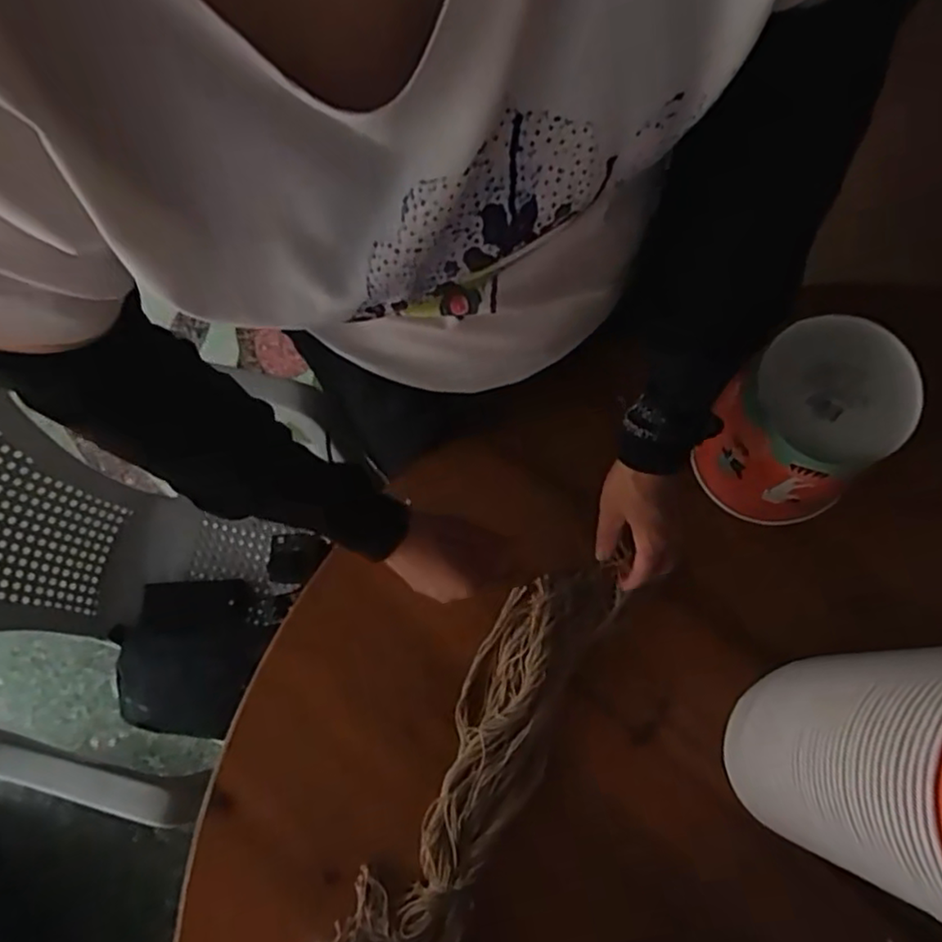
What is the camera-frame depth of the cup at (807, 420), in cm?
58.1
